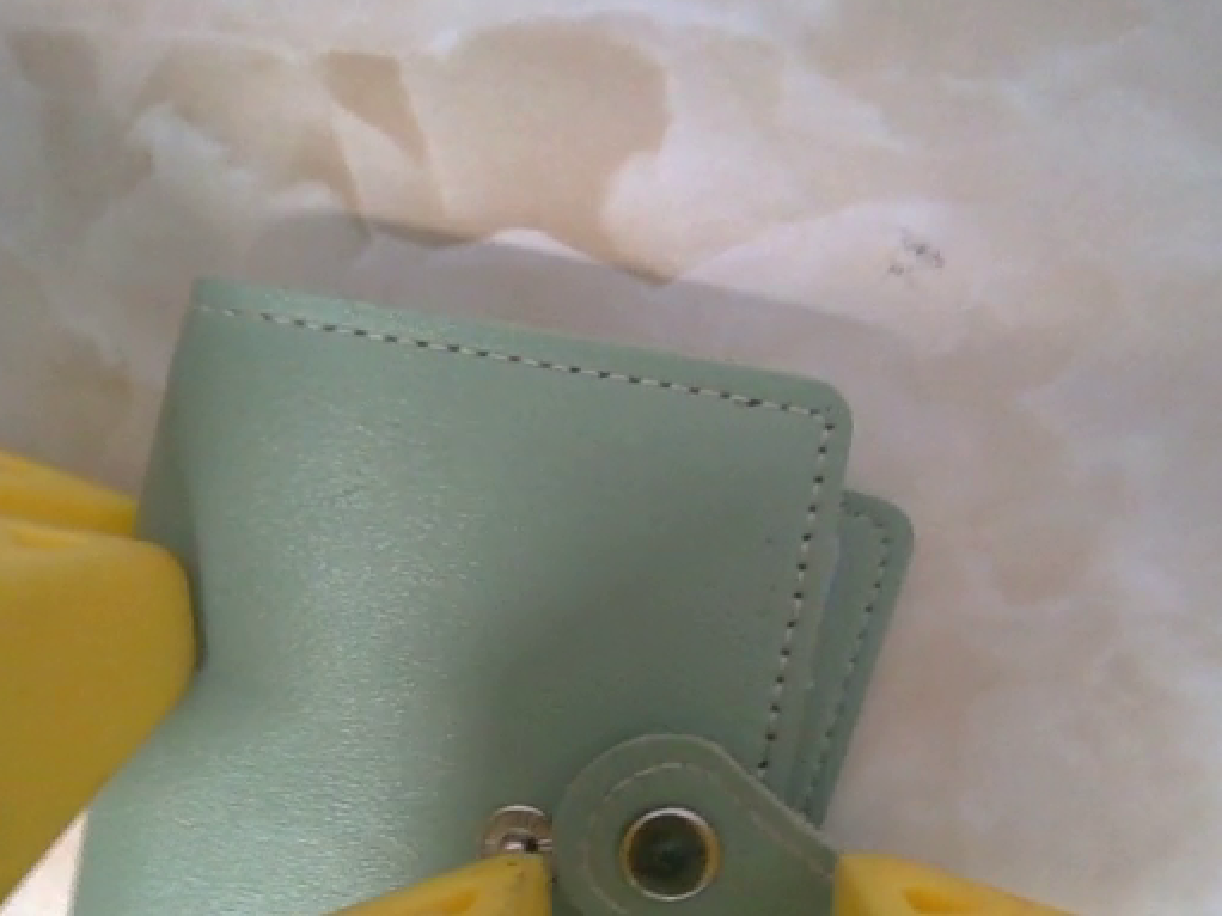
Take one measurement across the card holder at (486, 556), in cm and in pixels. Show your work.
Physical size ≈ 6.8 cm
Opposite edges: (202, 656), (837, 763)
Size in pixels = √((837 − 202)² + (763 − 656)²) = 644 px
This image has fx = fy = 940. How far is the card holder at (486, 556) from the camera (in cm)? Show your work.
Depth = focal length × physical size ÷ size in pixels = 940 × 6.8 ÷ 644 = 9.9 cm
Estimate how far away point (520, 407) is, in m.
0.094
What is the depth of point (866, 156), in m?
0.106
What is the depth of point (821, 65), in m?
0.106
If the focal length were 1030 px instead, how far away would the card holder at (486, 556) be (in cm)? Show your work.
Depth = focal length × physical size ÷ size in pixels = 1030 × 6.8 ÷ 644 = 10.9 cm
